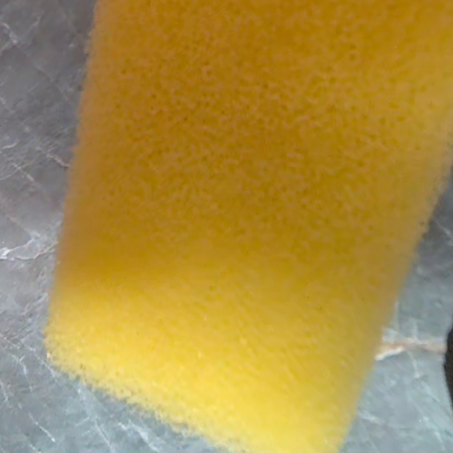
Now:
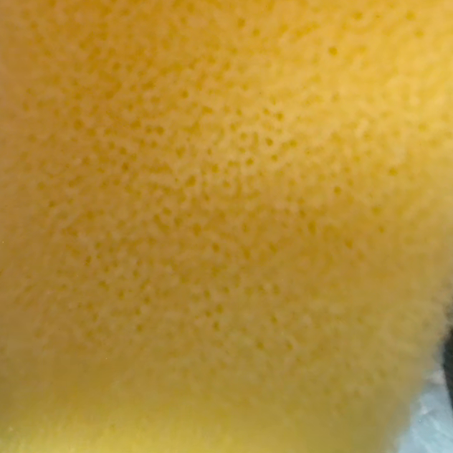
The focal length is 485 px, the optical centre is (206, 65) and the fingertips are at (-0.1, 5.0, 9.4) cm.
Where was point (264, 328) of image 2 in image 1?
[275, 249]
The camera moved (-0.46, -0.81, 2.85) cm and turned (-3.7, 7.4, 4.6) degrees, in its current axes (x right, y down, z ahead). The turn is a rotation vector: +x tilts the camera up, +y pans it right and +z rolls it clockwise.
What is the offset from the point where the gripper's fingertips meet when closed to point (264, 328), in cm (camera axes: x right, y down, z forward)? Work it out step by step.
In image 1: (275, 249)
Lens distortion: small
Without the rotation = (275, 249) rotated by (3.7, -7.4, -4.6) degrees = (224, 209)
Disparity in y = 209 - 328 = -119 px
Pixels from centre = 209 - 65 = 144 px
Depth = (focal length * move down - pixels from centre * move ahead) / disparity = (485 * (-0.81) - 144 * 2.85) / (-119) = (-392.85 - 410.4) / (-119) = -803.25 / (-119) = 6.8 cm
Right of the camera ~ 0.8 cm
Down from the camera ~ 3.4 cm
From the fingertips = (right, down, depth) - fingertips = (0.8, 3.4, 6.8) - (-0.1, 5.0, 9.4) = (0.9, -1.6, -2.6) cm
Would closing now pinch that exact spot? no
